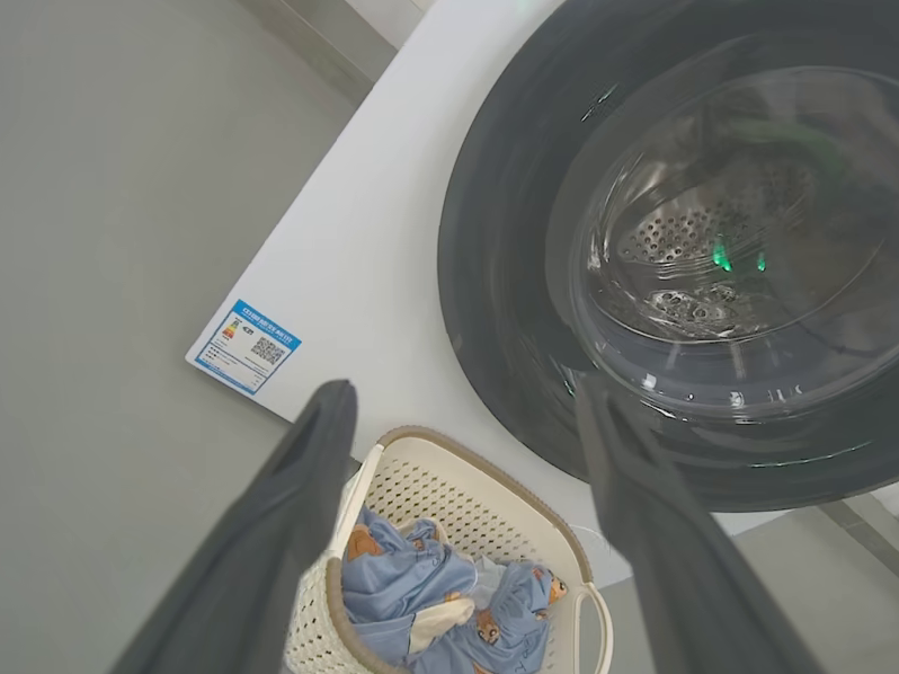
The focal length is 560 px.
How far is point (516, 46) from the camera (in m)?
0.34
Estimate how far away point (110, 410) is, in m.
0.48
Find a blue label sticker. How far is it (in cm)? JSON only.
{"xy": [248, 347], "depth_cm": 50.9}
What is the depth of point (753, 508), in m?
0.50
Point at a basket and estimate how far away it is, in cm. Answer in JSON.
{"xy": [423, 479], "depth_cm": 57.0}
